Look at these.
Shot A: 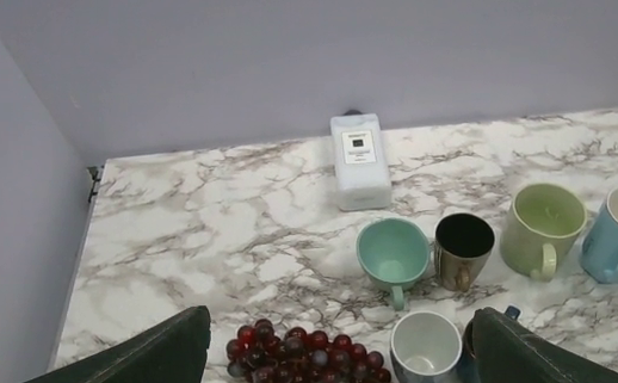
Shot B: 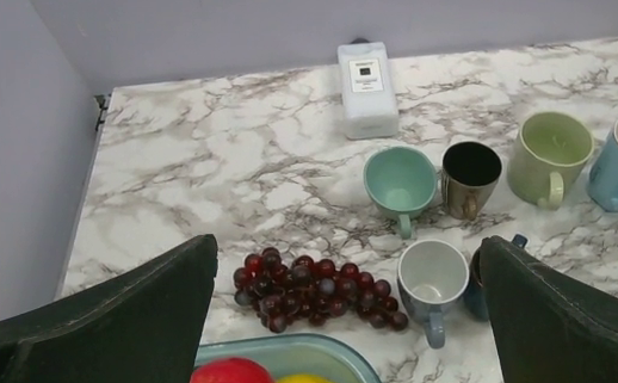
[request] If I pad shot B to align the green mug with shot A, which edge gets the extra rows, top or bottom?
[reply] Top.
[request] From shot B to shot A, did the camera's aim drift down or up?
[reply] Up.
